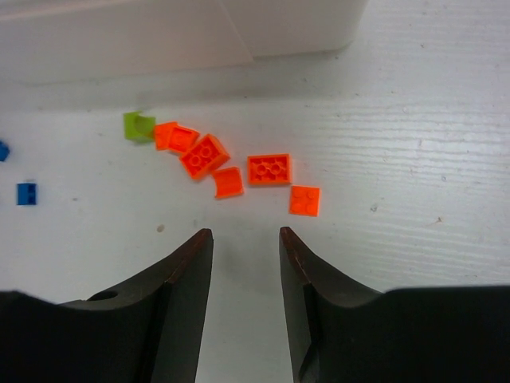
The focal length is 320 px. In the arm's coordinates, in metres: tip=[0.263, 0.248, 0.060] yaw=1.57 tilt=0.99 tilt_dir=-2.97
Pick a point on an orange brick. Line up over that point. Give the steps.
Orange brick: at (305, 197)
Where the gripper would land: (264, 231)
Error right in the picture ~ 0.025 m
Error up in the picture ~ 0.019 m
Picture right, in the arm's axes = (cos(yaw), sin(yaw)) = (cos(1.57), sin(1.57)) = (0.001, 1.000)
Picture up, in the arm's axes = (-sin(yaw), cos(yaw)) = (-1.000, 0.001)
Move = error right * picture right + error up * picture up = 0.025 * (0.001, 1.000) + 0.019 * (-1.000, 0.001) = (-0.019, 0.025) m
Target = tip + move = (0.263, 0.248) + (-0.019, 0.025) = (0.244, 0.273) m
Length of the move = sqrt((-0.019)**2 + 0.025**2) = 0.031 m
Lined up before moving (within 0.02 m)? 0.031 >= 0.02, so no
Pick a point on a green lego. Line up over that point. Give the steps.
Green lego: at (139, 127)
Where the gripper would land: (264, 231)
Error right in the picture ~ -0.076 m
Error up in the picture ~ 0.065 m
Picture right, in the arm's axes = (cos(yaw), sin(yaw)) = (cos(1.57), sin(1.57)) = (0.001, 1.000)
Picture up, in the arm's axes = (-sin(yaw), cos(yaw)) = (-1.000, 0.001)
Move = error right * picture right + error up * picture up = -0.076 * (0.001, 1.000) + 0.065 * (-1.000, 0.001) = (-0.065, -0.076) m
Target = tip + move = (0.263, 0.248) + (-0.065, -0.076) = (0.198, 0.172) m
Length of the move = sqrt((-0.065)**2 + (-0.076)**2) = 0.100 m
Lined up before moving (within 0.02 m)? 0.100 >= 0.02, so no
